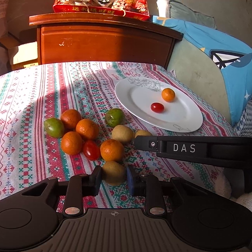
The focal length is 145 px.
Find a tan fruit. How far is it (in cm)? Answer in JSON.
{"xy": [113, 175], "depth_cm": 14.4}
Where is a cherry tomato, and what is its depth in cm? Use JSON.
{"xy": [157, 107], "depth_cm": 26.2}
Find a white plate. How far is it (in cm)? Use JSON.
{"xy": [182, 122], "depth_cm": 26.3}
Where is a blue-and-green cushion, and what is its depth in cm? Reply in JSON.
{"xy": [211, 64], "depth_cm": 31.0}
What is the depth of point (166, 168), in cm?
18.6
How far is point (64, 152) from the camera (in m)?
0.174
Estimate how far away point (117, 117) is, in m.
0.215
